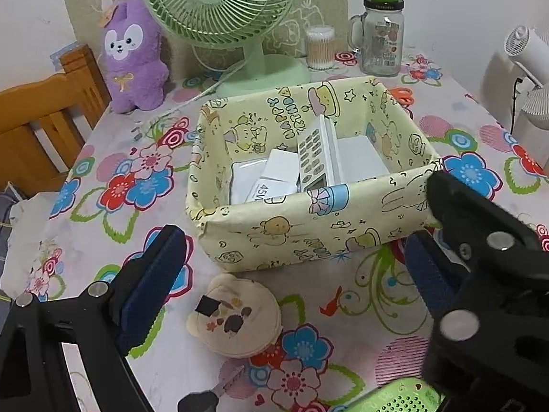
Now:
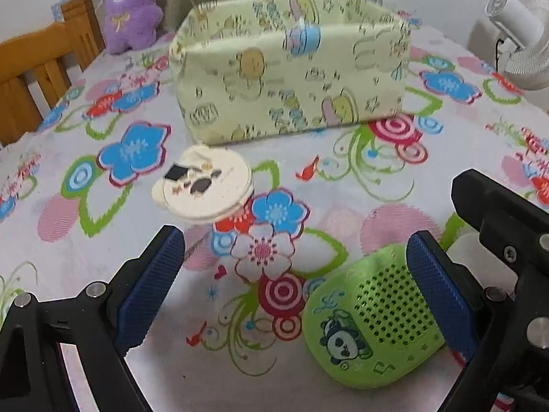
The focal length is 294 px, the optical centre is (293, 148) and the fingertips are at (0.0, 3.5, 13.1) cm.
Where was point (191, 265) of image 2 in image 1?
[234, 394]
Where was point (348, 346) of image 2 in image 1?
out of view
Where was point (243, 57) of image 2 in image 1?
[268, 223]
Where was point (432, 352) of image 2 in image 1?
out of view
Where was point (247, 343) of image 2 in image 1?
out of view
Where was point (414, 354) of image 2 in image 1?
out of view
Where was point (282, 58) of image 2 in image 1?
[307, 220]
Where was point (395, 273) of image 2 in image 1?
[401, 402]
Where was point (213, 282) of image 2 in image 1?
[254, 408]
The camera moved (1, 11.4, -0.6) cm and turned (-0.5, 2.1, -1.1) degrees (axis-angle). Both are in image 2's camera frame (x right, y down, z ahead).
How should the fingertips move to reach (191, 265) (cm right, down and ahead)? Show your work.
Match in image 1: (234, 394)
Lens distortion: too large to triangulate
Depth by eye ≈ 17.3 cm
Right of the camera ≈ -6.7 cm
Down from the camera ≈ 7.7 cm
From the fingertips = (right, down, depth) - fingertips = (-6.7, 7.7, 17.3) - (0.0, 3.5, 13.1) = (-6.7, 4.2, 4.2) cm
Is that point where the fingertips would close? no
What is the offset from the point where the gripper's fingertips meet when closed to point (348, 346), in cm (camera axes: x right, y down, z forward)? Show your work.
Match in image 1: out of view, so can't triangulate
Depth by eye ≈ 12.3 cm
Right of the camera ≈ 2.8 cm
Down from the camera ≈ 10.1 cm
From the fingertips = (right, down, depth) - fingertips = (2.8, 10.1, 12.3) - (0.0, 3.5, 13.1) = (2.8, 6.6, -0.8) cm
Is that point where the fingertips would close? no
